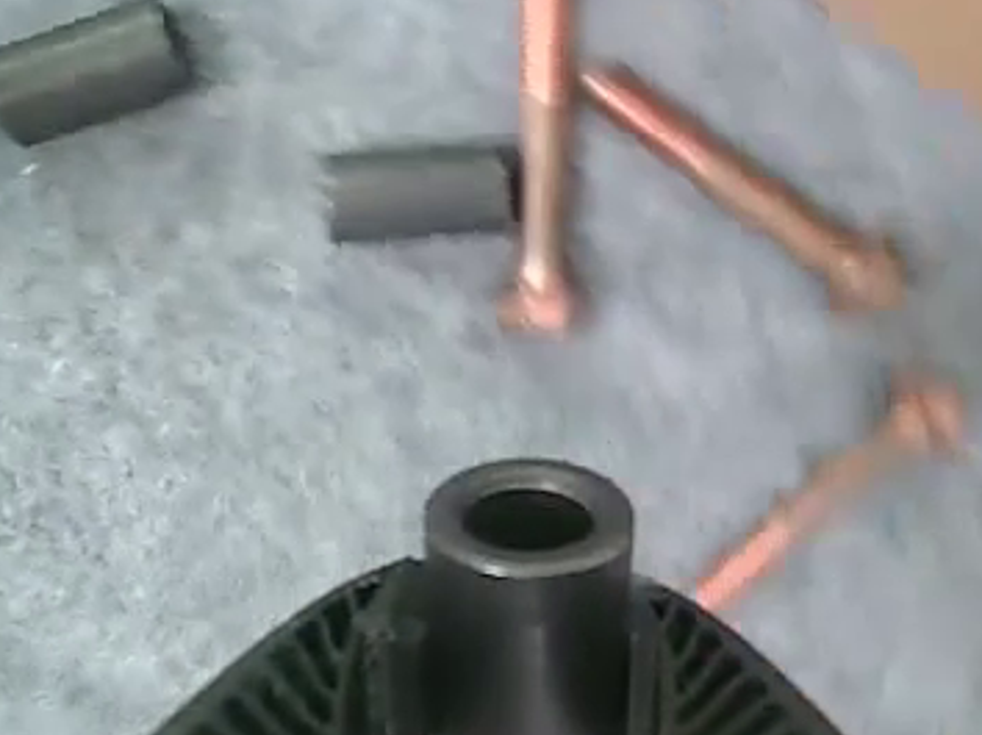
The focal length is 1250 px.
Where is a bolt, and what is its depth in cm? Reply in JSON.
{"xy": [861, 267], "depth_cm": 24.5}
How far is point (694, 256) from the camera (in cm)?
25.5
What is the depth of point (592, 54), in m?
0.247
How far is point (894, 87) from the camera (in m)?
0.254
